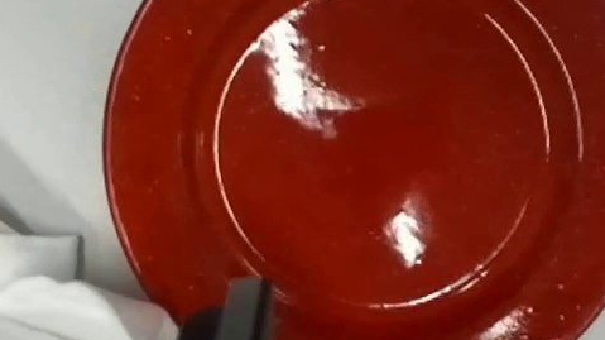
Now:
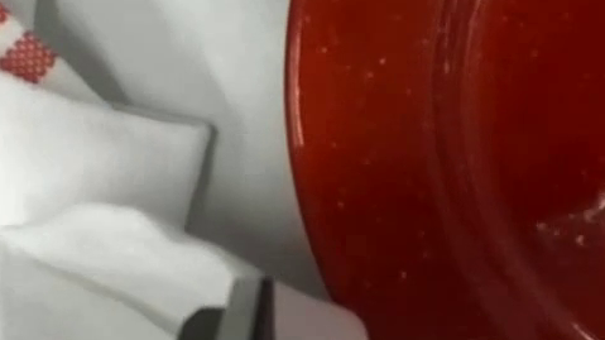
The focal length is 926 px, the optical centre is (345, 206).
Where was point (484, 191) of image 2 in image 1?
[225, 236]
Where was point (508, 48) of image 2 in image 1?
[219, 163]
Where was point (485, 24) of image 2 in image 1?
[204, 154]
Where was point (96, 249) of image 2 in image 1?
[27, 300]
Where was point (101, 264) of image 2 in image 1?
[31, 308]
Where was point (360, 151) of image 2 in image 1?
[154, 229]
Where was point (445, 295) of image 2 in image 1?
[215, 293]
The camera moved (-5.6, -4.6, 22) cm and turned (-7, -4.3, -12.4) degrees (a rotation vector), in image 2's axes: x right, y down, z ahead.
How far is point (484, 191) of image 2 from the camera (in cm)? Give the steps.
In image 1: (225, 236)
Lens distortion: small
With the camera's turn undone = (225, 236) rotated by (7, 4.3, 12.4) degrees = (303, 105)
Shift in x = 303 − 484 = -181 px
Pixels from centre = 303 − 345 = -42 px
Depth = (focal length × move right − pixels from centre × move ahead) ÷ shift = (926 × (-5.6) − (-42) × 22) ÷ (-181) = (-5185.6 − (-924)) ÷ (-181) = -4261.6 ÷ (-181) = 23.5 cm
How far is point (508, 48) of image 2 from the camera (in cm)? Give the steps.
In image 1: (219, 163)
Lens distortion: small
With the camera's turn undone = (219, 163) rotated by (7, 4.3, 12.4) degrees = (312, 31)
Shift in x = 312 − 508 = -196 px
Pixels from centre = 312 − 345 = -33 px
Depth = (focal length × move right − pixels from centre × move ahead) ÷ shift = (926 × (-5.6) − (-33) × 22) ÷ (-196) = (-5185.6 − (-726)) ÷ (-196) = -4459.6 ÷ (-196) = 22.8 cm
